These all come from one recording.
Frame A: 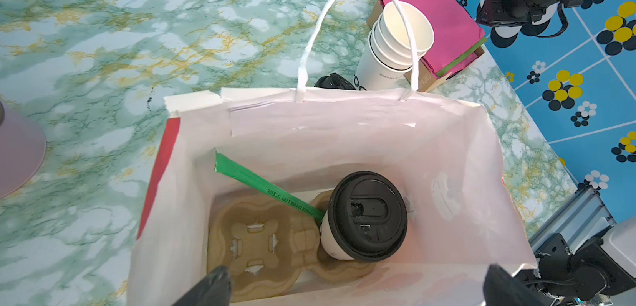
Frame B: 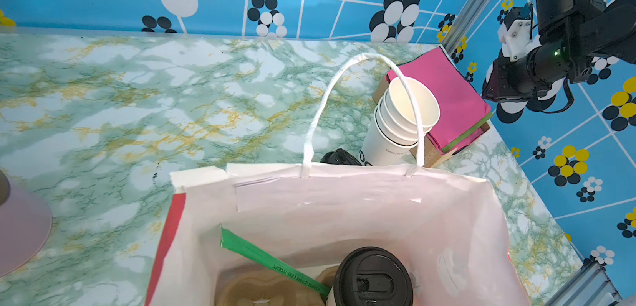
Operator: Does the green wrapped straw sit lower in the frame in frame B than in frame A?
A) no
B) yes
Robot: B
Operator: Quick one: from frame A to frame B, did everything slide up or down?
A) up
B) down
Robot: B
